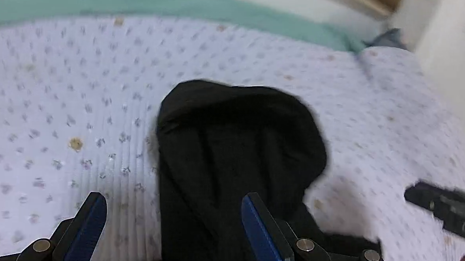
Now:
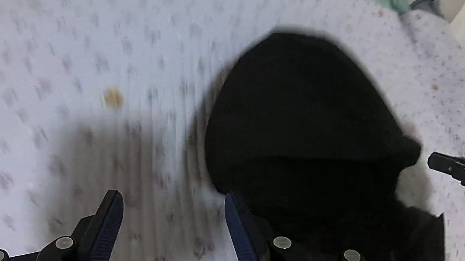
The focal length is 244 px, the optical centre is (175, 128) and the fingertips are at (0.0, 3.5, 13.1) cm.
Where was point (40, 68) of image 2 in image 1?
[32, 121]
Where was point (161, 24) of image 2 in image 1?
[116, 91]
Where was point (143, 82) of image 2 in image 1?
[98, 135]
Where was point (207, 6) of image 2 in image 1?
[155, 74]
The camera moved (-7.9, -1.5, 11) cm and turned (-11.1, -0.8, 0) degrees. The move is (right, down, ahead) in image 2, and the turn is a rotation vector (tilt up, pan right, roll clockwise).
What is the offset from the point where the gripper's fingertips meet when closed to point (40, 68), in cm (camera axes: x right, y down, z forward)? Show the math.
In image 1: (32, 121)
Lens distortion: too large to triangulate
Depth ≈ 22.2 cm
Right of the camera ≈ -14.3 cm
Down from the camera ≈ -6.2 cm
From the fingertips = (right, down, depth) - fingertips = (-14.3, -6.2, 22.2) - (0.0, 3.5, 13.1) = (-14.3, -9.7, 9.1) cm
If I closed now, would that point be between the fingertips? no
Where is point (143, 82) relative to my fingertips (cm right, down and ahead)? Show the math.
In image 1: (98, 135)
Lens distortion: too large to triangulate
Depth ≈ 23.6 cm
Right of the camera = (x - centre x) × depth / focal length = (143 - 175) × 23.6 / 244 = -3.1 cm
Down from the camera = (y - centre y) × depth / focal length = (82 - 128) × 23.6 / 244 = -4.4 cm
From the fingertips = (right, down, depth) - fingertips = (-3.1, -4.4, 23.6) - (0.0, 3.5, 13.1) = (-3.1, -7.9, 10.5) cm
If I closed now, would that point be between the fingertips? no
